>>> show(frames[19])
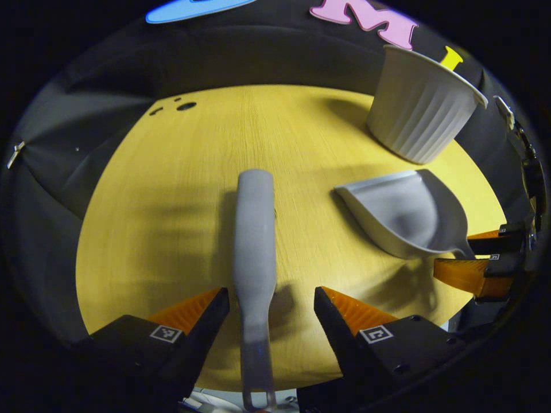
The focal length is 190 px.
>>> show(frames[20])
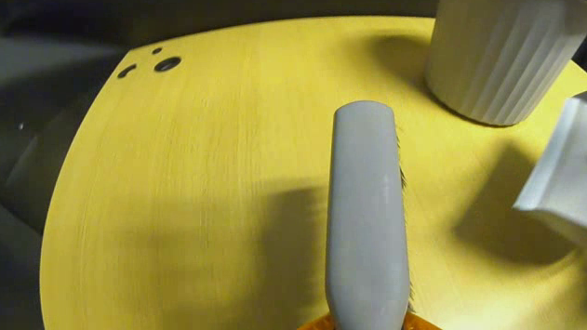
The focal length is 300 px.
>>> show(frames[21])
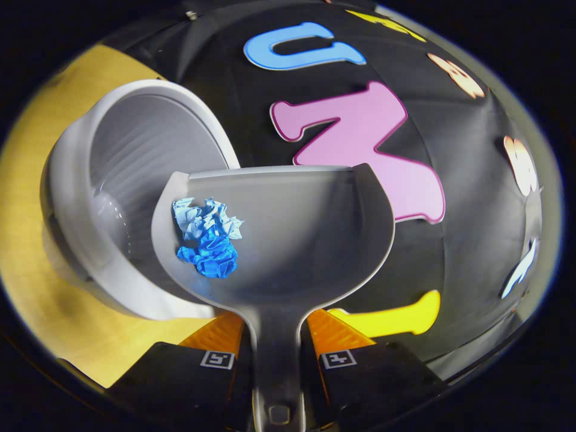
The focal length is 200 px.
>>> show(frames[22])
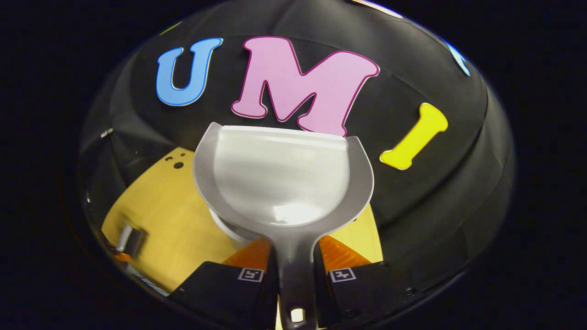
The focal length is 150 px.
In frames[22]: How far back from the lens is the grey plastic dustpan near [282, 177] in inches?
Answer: about 6.9 inches
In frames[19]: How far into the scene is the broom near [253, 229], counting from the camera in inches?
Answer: about 5.4 inches
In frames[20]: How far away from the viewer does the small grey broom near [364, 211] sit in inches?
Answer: about 4.9 inches
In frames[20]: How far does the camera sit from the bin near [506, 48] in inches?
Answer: about 9.2 inches
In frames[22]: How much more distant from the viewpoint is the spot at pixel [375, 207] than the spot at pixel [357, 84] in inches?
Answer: about 14.0 inches
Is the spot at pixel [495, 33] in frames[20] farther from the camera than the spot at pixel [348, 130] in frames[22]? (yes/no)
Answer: no
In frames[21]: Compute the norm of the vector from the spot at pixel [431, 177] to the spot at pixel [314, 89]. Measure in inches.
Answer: about 12.8 inches
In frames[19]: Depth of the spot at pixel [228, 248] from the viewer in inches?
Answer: about 7.1 inches
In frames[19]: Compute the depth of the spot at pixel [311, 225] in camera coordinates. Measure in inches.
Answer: about 7.7 inches
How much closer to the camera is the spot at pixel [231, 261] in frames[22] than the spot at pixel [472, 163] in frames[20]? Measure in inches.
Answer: 8.4 inches
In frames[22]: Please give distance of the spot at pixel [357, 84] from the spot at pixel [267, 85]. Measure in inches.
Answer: about 8.1 inches
